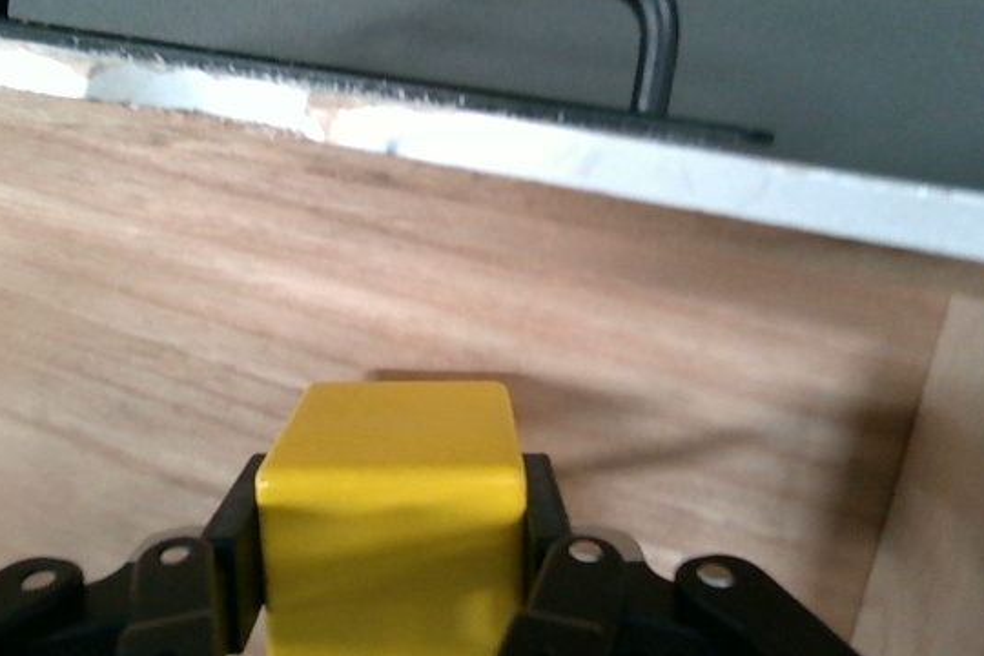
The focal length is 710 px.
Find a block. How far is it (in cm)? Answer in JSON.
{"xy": [392, 485], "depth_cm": 12.4}
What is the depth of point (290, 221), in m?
0.186
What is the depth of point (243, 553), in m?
0.129
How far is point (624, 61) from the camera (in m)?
0.261
